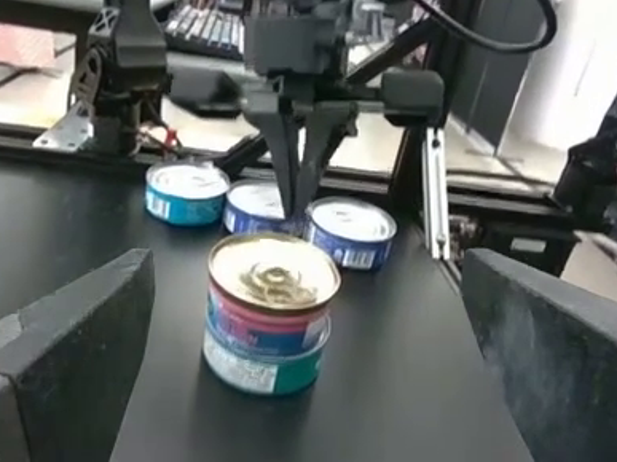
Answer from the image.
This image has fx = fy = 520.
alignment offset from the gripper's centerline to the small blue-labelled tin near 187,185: To center the small blue-labelled tin near 187,185 on the tool axis, the gripper moves 9 centimetres to the left and 13 centimetres down.
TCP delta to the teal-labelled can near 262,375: Left 1 centimetre / down 17 centimetres / forward 16 centimetres.
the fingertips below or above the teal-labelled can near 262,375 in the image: Above.
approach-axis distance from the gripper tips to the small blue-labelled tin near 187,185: 40 centimetres.
